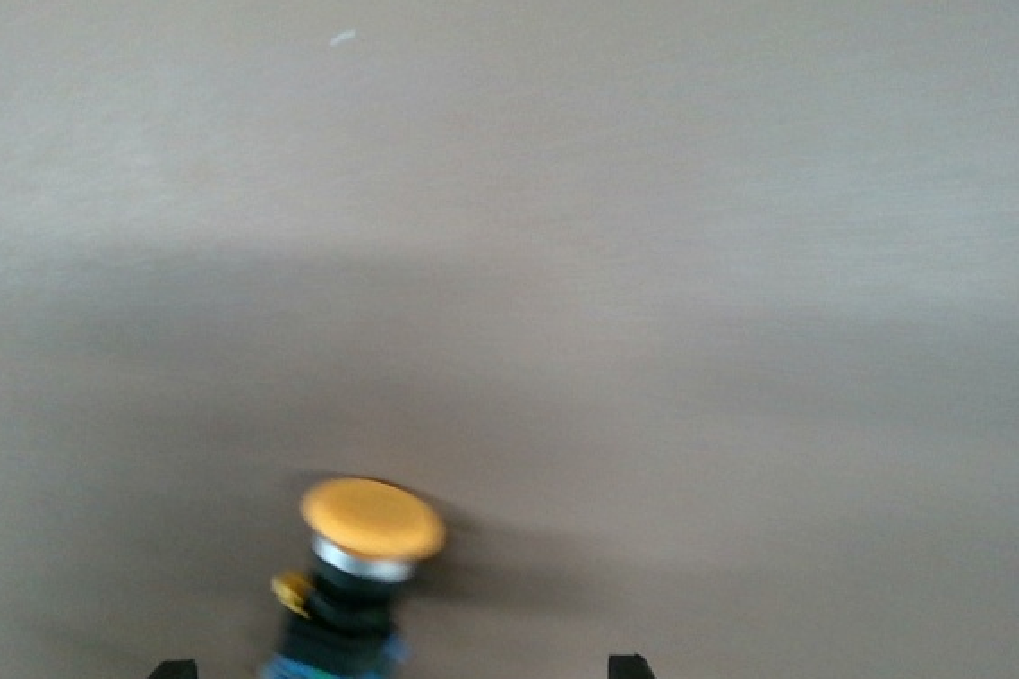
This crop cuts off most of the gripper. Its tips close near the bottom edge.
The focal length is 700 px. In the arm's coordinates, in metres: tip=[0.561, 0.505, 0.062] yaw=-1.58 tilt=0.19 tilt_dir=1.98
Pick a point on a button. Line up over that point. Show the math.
Button: pixel (353, 606)
Where the gripper would land: (447, 565)
Gap right in the image ≈ -0.025 m
Gap up in the image ≈ -0.006 m
Image right, in the arm's axes = (cos(yaw), sin(yaw)) = (cos(-1.58), sin(-1.58)) = (-0.009, -1.000)
Image up, in the arm's axes = (-sin(yaw), cos(yaw)) = (1.000, -0.009)
Move = gap right * image right + gap up * image up = -0.025 * (-0.009, -1.000) + (-0.006) * (1.000, -0.009) = (-0.006, 0.025) m
Goal = tip + move = (0.561, 0.505) + (-0.006, 0.025) = (0.555, 0.530) m
Length of the move = sqrt((-0.006)^2 + 0.025^2) = 0.026 m
Lined up before the move (within 0.02 m)? 0.026 >= 0.02, so no
